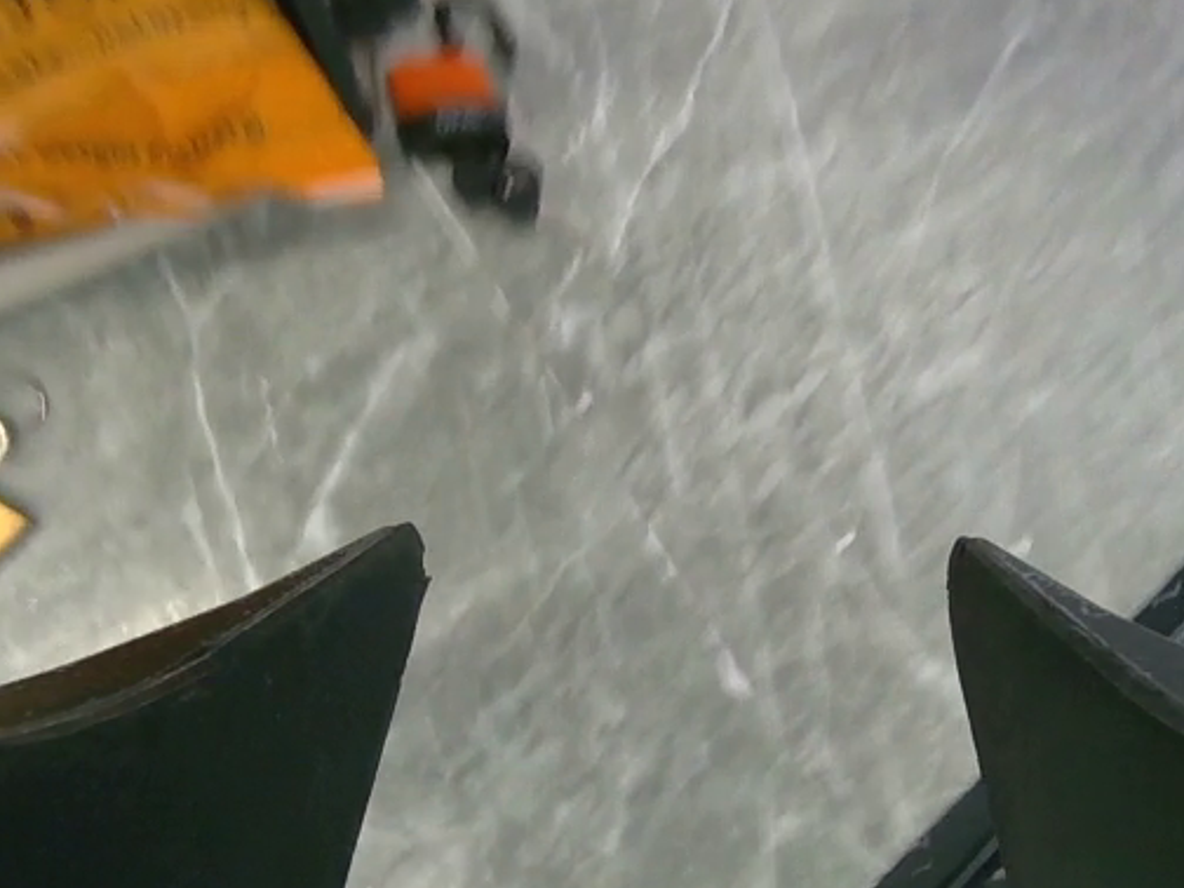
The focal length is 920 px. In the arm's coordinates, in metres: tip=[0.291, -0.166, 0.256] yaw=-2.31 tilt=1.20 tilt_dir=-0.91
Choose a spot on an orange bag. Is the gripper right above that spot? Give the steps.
Orange bag: at (146, 88)
Going straight down, the gripper lands at: (468, 647)
Gap right in the image ≈ -0.132 m
Gap up in the image ≈ 0.176 m
Image right, in the arm's axes = (cos(yaw), sin(yaw)) = (cos(-2.31), sin(-2.31)) = (-0.674, -0.739)
Image up, in the arm's axes = (-sin(yaw), cos(yaw)) = (0.739, -0.674)
Move = gap right × image right + gap up × image up = -0.132 × (-0.674, -0.739) + 0.176 × (0.739, -0.674) = (0.219, -0.021) m
New position = tip + move = (0.291, -0.166) + (0.219, -0.021) = (0.510, -0.187) m
Length of the move = √(0.219² + (-0.021)²) = 0.220 m
Lined up (within 0.02 m)? 0.220 ≥ 0.02, so no
